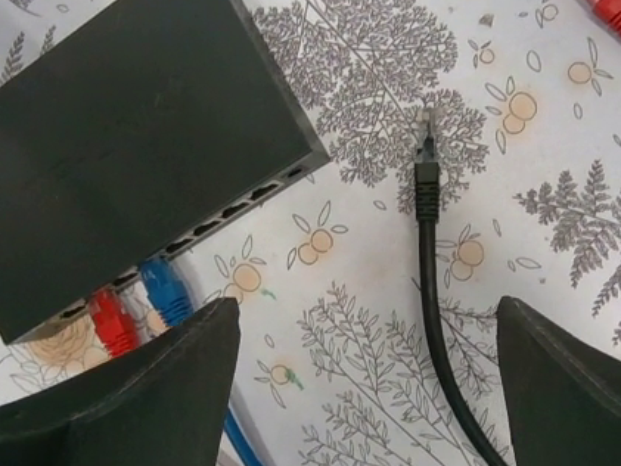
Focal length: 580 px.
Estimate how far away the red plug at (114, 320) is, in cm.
23.5
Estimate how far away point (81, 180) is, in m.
0.24
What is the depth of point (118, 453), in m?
0.08
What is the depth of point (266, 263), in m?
0.24
